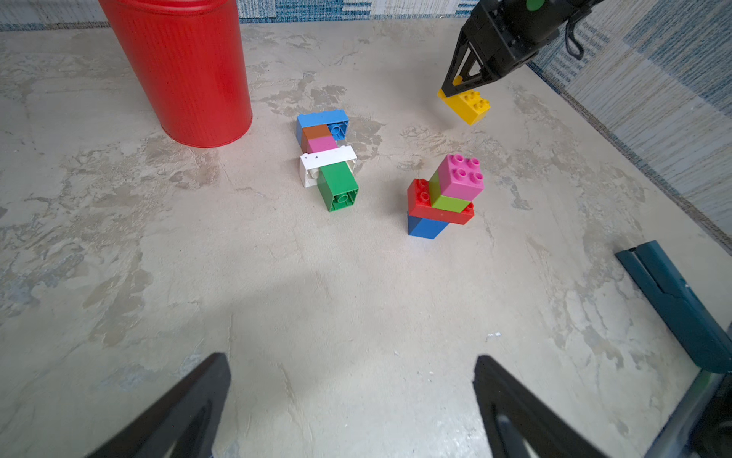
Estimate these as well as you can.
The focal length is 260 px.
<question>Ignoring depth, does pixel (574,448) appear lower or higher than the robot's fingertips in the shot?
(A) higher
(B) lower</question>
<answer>B</answer>
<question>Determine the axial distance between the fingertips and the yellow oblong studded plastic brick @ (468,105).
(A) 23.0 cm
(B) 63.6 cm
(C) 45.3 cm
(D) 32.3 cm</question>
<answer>D</answer>
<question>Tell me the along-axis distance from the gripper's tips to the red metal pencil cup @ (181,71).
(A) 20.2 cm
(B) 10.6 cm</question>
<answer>A</answer>
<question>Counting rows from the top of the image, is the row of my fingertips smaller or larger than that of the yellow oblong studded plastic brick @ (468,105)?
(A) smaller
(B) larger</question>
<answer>B</answer>
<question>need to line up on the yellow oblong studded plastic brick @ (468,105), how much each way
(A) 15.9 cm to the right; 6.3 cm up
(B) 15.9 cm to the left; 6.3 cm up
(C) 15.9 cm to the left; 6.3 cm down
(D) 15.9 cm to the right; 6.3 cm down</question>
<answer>A</answer>
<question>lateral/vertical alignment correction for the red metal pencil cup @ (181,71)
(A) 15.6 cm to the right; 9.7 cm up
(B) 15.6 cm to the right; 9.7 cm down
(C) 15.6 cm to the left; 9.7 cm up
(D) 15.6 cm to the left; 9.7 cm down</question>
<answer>C</answer>
